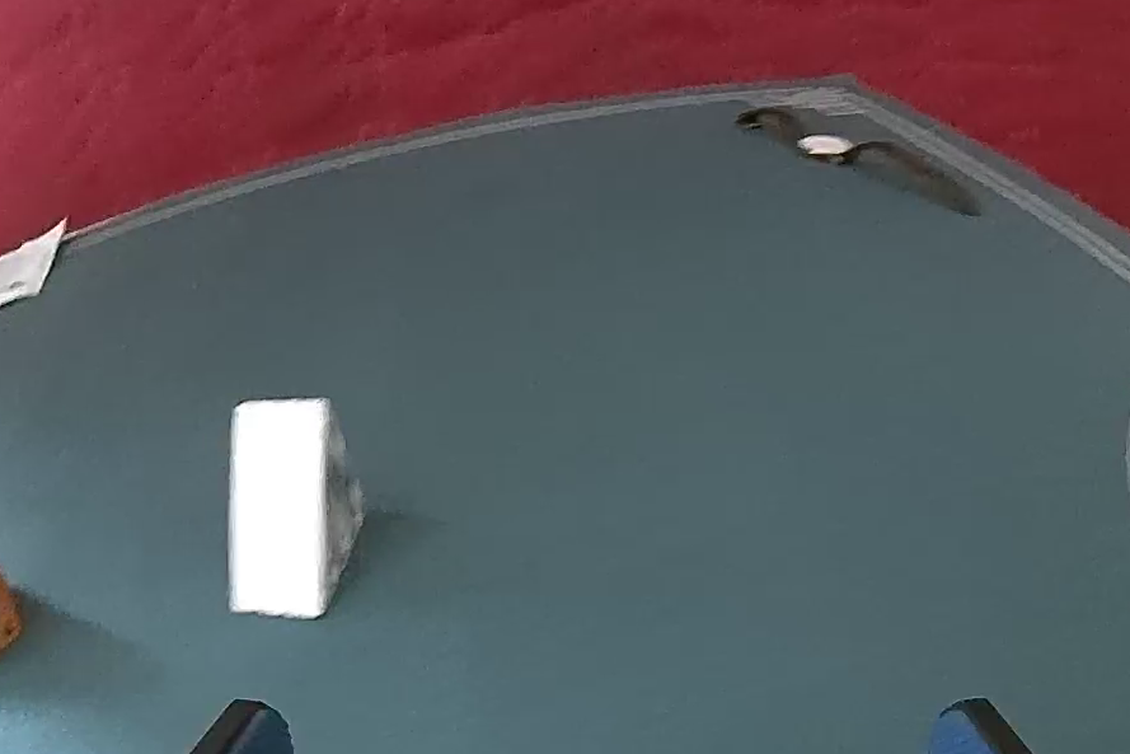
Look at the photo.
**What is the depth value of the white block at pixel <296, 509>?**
197 mm

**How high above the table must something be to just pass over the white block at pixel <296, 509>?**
39 mm

